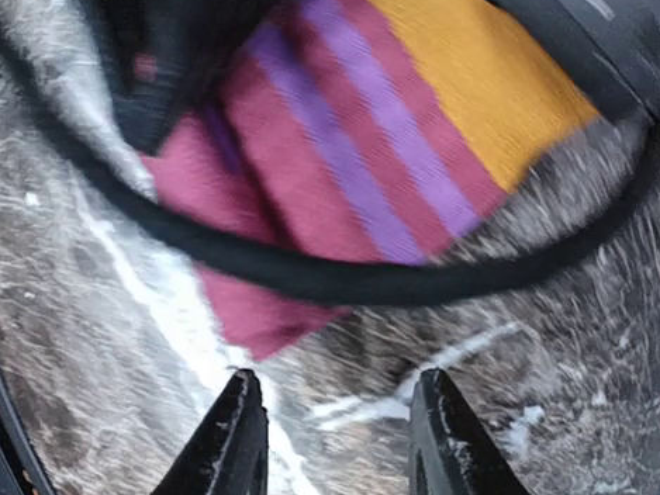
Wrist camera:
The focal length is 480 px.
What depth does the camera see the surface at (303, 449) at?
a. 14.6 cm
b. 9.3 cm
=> a
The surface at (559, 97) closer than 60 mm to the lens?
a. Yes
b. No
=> b
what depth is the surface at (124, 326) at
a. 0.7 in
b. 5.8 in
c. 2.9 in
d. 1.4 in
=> b
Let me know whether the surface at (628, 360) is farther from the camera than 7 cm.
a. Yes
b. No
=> a
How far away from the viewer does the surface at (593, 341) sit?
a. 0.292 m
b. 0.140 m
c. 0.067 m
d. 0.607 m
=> b
